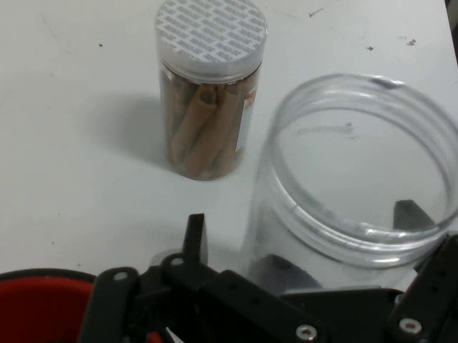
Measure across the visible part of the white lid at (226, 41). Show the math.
Physical size ≈ 5.9 cm
Edge pixels: (157, 41), (265, 41)
Apparent size = 265 − 157 = 108 px
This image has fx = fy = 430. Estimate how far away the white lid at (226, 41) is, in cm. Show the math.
Depth = focal length × physical size / apparent size = 430 × 5.9 / 108 = 23.5 cm
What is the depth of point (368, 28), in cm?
44.3
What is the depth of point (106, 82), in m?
0.373
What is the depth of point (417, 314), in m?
0.099
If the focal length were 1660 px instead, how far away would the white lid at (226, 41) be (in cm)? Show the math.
Depth = focal length × physical size / apparent size = 1660 × 5.9 / 108 = 90.7 cm
